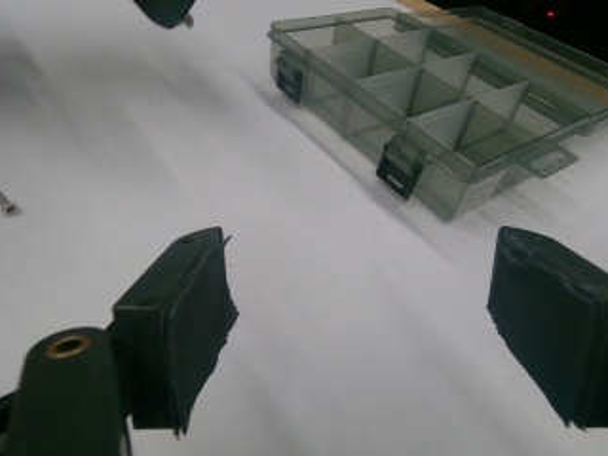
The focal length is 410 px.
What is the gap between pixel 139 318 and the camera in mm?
67

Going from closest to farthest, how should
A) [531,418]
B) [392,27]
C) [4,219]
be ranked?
[531,418] → [4,219] → [392,27]

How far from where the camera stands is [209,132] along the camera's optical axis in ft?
0.910

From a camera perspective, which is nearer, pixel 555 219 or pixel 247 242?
pixel 247 242

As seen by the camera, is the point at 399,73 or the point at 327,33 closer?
the point at 399,73

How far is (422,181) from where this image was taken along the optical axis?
236 millimetres

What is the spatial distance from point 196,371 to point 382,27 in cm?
36.6

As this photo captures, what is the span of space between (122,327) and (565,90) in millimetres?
441

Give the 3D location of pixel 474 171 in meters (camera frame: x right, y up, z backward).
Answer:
(0.087, 0.029, -0.207)

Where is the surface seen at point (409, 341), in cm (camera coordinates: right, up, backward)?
(4.7, -5.1, -18.3)

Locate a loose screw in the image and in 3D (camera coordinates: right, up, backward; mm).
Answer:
[4,200], at (-152, 14, -216)

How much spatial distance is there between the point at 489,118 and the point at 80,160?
0.248 m

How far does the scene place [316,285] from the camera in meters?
0.199

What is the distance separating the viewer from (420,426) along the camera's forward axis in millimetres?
158

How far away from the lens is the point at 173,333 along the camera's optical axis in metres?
0.069

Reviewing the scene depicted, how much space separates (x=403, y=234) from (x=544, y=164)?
3.55 inches

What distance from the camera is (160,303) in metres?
0.068

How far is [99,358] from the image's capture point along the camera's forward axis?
0.206 feet
